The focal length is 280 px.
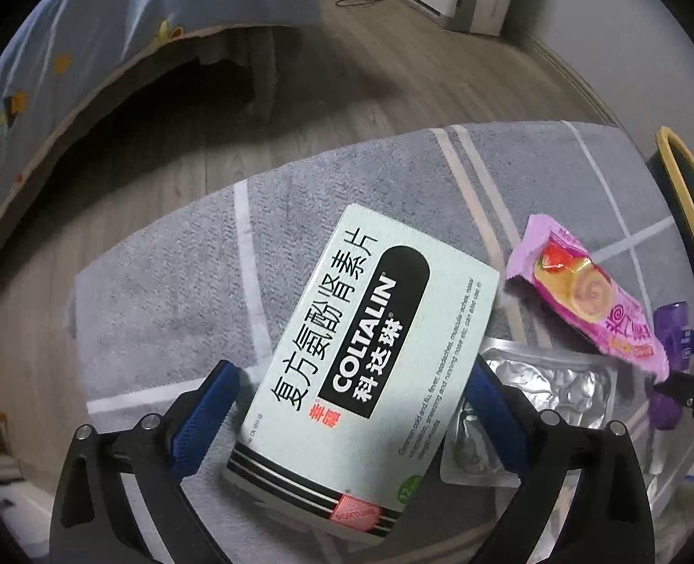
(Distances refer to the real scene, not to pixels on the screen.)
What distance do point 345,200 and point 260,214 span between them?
4.2 centimetres

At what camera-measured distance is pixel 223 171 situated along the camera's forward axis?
16.36 inches

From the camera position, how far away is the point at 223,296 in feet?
0.40

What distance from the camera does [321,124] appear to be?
1.425ft

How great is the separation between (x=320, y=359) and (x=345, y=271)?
3.3 centimetres

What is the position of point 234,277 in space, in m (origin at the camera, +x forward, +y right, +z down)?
(0.124, -0.052, -0.002)

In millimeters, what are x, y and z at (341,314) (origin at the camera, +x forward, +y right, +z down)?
(100, -2, 11)

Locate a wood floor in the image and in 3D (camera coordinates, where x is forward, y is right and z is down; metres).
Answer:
(305, 91), at (0.463, -0.083, -0.379)

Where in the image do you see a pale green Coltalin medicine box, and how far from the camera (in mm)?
[369,360], 95 mm

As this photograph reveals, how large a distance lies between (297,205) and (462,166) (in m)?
0.09

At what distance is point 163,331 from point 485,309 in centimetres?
14.8

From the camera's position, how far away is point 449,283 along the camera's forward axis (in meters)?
0.10

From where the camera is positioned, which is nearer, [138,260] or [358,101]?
[138,260]

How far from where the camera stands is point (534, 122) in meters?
0.15

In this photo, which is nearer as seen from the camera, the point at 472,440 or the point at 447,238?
the point at 472,440

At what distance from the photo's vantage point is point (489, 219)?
128 millimetres

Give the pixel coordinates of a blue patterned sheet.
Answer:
(100, 41)

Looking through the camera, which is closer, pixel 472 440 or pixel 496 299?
pixel 472 440

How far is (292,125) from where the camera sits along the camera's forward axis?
17.18 inches

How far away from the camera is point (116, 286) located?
12.4 centimetres
